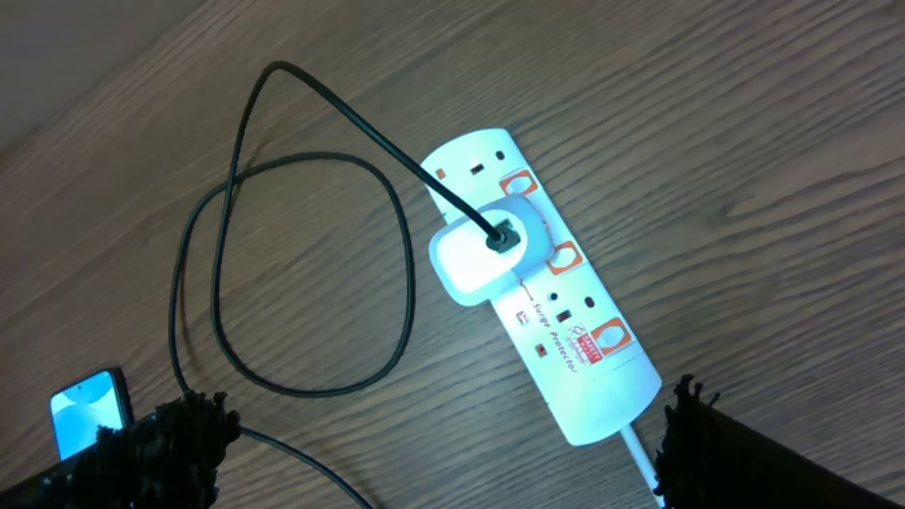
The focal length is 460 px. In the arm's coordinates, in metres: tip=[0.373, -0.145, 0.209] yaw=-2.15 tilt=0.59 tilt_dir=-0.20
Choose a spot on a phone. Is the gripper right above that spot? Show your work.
Phone: pixel (89, 405)
Going straight down, the gripper lands at: (525, 344)
Offset right in the image: about -0.365 m
Offset up in the image: about -0.063 m
Image right, in the arm's axes = (cos(yaw), sin(yaw)) = (cos(-2.15), sin(-2.15)) = (-0.547, -0.837)
Image up, in the arm's axes = (-sin(yaw), cos(yaw)) = (0.837, -0.547)
Move = offset right * image right + offset up * image up = -0.365 * (-0.547, -0.837) + (-0.063) * (0.837, -0.547) = (0.147, 0.340) m
Goal = tip + move = (0.373, -0.145) + (0.147, 0.340) = (0.520, 0.195) m
Length of the move = sqrt(0.147^2 + 0.340^2) = 0.370 m
Lined up (within 0.02 m)? 0.370 >= 0.02, so no
